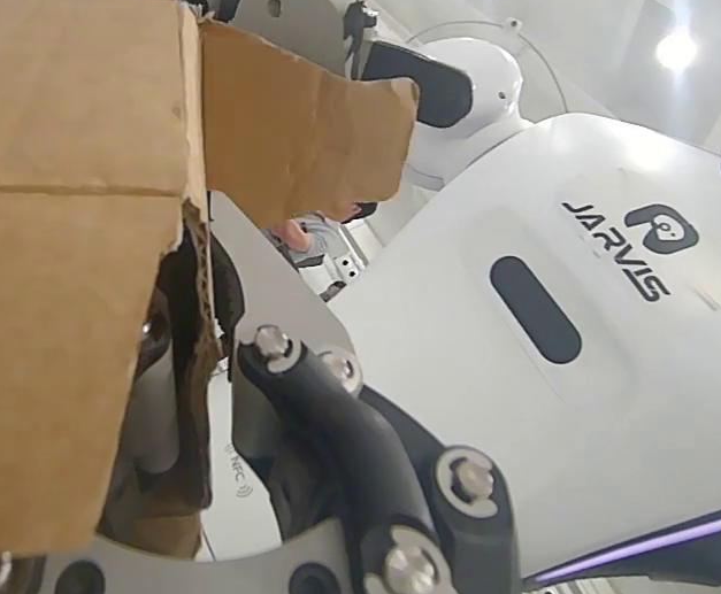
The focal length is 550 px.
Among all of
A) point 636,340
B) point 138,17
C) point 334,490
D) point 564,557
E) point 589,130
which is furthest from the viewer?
point 589,130

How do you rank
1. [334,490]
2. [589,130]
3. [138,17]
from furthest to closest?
[589,130] → [138,17] → [334,490]

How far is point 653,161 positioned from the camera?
14.95 inches

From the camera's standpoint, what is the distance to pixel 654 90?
4.637 metres

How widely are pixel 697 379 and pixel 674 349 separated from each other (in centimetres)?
1.6

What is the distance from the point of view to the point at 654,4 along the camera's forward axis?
4242 millimetres

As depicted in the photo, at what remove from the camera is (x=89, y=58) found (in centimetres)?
8.6

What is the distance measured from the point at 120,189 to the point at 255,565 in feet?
0.159

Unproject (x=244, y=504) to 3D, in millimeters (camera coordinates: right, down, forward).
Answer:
(-79, 143, 396)

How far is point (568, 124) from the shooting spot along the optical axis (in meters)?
0.421

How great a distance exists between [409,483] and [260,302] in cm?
3.8

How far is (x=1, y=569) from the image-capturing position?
5.3cm

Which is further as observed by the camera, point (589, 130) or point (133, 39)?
point (589, 130)

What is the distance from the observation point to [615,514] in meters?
0.341

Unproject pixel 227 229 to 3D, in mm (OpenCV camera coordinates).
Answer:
(-27, -14, 113)

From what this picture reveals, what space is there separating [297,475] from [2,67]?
82 mm

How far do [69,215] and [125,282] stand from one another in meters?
0.013

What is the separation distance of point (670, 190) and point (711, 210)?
0.88 inches

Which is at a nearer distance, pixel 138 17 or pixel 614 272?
pixel 138 17

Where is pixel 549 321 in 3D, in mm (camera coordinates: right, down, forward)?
(103, 12, 351)

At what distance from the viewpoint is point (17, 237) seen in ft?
0.198

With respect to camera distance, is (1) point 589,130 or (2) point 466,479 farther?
(1) point 589,130

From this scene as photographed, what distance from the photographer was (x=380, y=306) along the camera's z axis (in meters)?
0.414
